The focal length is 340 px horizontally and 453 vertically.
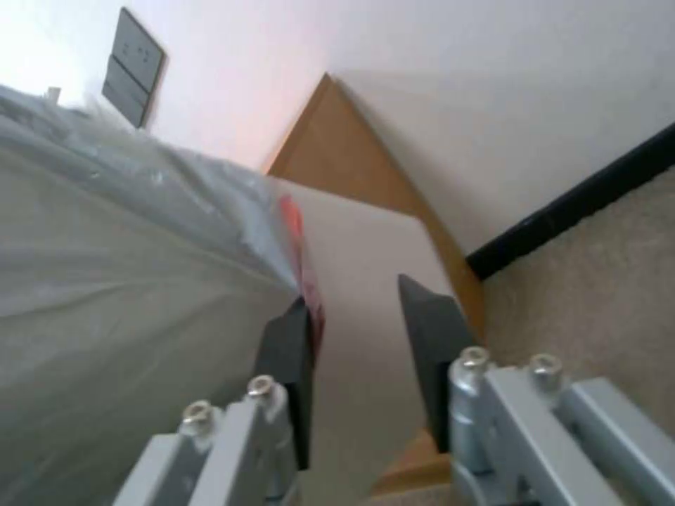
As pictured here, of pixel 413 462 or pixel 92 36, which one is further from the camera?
pixel 92 36

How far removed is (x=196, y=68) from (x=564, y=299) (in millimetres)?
704

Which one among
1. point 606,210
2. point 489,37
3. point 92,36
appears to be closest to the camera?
point 489,37

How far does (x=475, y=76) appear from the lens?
1.675ft

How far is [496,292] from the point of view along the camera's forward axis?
0.644 m

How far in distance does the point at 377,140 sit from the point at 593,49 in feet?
1.032

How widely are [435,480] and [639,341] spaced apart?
0.316m

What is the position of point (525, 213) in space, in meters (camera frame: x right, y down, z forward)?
(0.331, -0.054, 0.600)

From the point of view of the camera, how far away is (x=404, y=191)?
23.61 inches

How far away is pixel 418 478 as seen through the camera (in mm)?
554

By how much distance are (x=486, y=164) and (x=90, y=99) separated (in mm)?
822

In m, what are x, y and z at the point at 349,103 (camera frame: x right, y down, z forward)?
(0.019, -0.190, 0.575)

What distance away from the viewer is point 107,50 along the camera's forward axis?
2.180ft

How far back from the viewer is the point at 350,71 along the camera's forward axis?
55.8 centimetres

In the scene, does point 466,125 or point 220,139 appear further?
point 220,139

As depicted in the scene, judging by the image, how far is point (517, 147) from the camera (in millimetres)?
547

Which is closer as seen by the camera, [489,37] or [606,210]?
[489,37]

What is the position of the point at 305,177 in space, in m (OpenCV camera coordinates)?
(-0.042, -0.073, 0.435)

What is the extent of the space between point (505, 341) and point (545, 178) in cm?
21.5

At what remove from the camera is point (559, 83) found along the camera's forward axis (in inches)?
19.09

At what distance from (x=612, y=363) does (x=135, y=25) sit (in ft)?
2.839

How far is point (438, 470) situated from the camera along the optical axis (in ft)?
1.686

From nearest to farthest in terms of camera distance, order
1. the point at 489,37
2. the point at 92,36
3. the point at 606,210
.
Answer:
the point at 489,37 → the point at 606,210 → the point at 92,36
